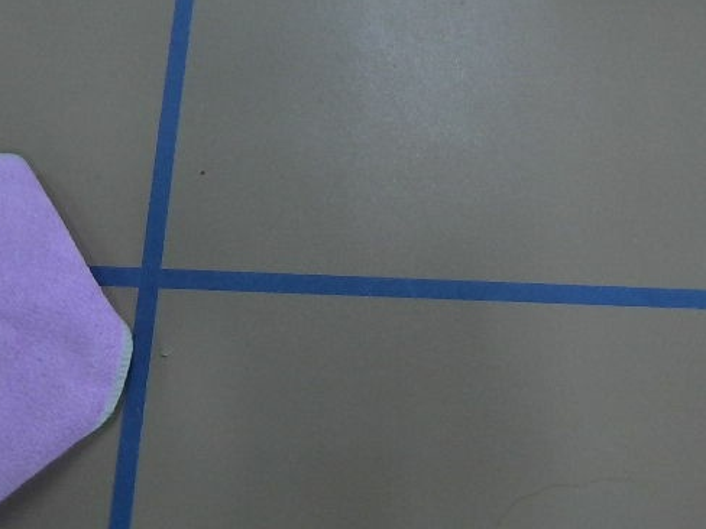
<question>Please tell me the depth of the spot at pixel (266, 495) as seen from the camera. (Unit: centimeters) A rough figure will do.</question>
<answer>32 cm</answer>
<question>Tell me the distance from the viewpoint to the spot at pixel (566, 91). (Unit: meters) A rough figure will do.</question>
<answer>0.36 m</answer>
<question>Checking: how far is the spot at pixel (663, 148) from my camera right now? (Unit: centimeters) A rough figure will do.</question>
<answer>35 cm</answer>
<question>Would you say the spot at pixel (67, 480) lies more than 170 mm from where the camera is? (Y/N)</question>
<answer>Y</answer>
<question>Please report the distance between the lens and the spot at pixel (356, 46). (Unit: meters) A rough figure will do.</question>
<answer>0.37 m</answer>
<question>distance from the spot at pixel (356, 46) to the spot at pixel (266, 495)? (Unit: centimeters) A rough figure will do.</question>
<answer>24 cm</answer>
